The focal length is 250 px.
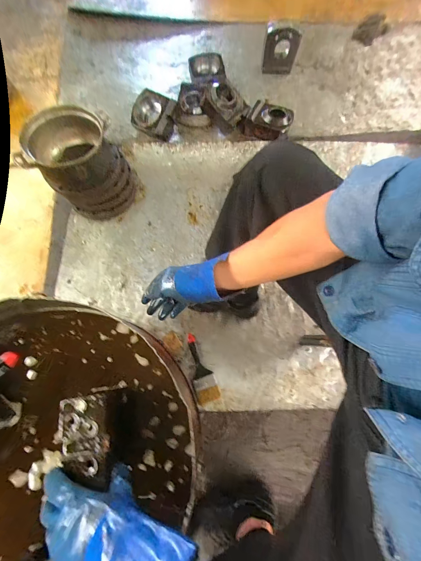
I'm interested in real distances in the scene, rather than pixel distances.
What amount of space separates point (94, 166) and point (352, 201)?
818mm

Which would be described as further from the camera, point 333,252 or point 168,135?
point 168,135

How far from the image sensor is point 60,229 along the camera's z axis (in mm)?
997

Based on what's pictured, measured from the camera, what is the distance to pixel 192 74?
1397mm

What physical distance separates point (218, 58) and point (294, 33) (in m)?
0.414

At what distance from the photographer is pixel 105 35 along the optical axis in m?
1.630

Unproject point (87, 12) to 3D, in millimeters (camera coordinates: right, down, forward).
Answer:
(-770, -1671, 1587)

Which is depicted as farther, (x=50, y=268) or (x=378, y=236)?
(x=50, y=268)

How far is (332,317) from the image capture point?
40.8 centimetres

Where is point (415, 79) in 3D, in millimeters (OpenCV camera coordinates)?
(1195, -1176, 1487)

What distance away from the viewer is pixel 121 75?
144.4 centimetres

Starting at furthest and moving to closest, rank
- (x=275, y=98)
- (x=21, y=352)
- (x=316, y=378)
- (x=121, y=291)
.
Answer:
(x=275, y=98) > (x=121, y=291) > (x=316, y=378) > (x=21, y=352)

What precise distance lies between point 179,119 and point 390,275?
47.66 inches

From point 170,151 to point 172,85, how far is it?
0.727m

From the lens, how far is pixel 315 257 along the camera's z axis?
363 millimetres

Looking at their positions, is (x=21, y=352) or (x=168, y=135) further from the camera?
(x=168, y=135)

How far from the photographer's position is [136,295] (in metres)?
0.878

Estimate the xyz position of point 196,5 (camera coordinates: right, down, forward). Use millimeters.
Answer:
(-96, -1873, 1736)

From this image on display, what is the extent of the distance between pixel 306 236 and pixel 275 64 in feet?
5.530

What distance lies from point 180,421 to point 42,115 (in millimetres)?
976

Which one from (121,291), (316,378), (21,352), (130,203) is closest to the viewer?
(21,352)

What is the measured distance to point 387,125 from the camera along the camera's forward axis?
4.217 ft

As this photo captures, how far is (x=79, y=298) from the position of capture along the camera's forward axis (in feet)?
2.867
